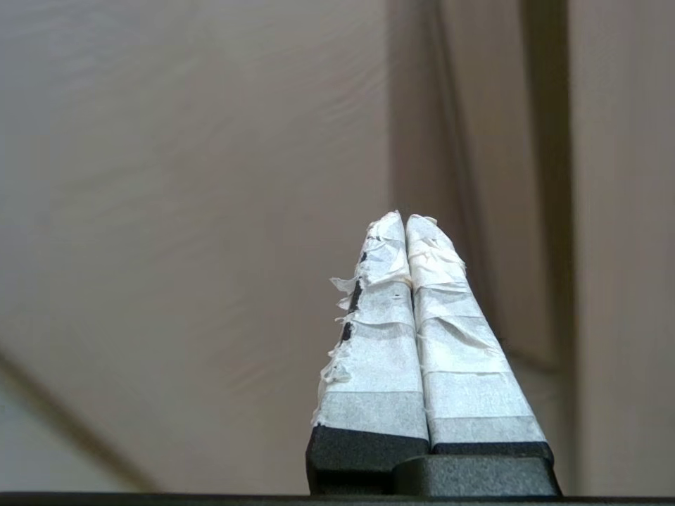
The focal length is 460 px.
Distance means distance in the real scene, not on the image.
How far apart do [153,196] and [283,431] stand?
43.0 cm

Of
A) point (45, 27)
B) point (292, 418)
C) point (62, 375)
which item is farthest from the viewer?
point (292, 418)

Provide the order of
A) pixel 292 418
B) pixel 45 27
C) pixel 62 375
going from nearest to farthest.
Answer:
pixel 45 27
pixel 62 375
pixel 292 418

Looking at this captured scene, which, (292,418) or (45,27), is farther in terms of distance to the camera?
(292,418)

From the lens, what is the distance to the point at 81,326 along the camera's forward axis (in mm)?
506

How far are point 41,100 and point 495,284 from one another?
2.449 feet

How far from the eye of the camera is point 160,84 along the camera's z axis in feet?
1.536

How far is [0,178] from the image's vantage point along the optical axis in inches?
16.70

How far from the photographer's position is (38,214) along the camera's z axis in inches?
17.70

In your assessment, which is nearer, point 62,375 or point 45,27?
point 45,27

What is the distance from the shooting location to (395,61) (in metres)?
0.625

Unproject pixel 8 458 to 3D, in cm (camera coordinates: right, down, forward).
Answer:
(-36.3, 22.8, 51.9)

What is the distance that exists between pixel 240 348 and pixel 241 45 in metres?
0.379

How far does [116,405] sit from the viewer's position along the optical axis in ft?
1.836

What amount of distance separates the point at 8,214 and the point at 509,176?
2.009 feet

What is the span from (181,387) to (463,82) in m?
0.571

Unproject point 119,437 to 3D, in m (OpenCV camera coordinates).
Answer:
(-0.270, 0.230, 0.577)

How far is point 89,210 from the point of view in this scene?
47.2 centimetres

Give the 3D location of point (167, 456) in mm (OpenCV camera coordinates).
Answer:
(-229, 276, 625)

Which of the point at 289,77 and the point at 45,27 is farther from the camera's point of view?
the point at 289,77

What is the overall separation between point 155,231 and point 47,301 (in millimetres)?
125

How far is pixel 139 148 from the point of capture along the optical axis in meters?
0.479

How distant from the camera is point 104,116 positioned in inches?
17.74
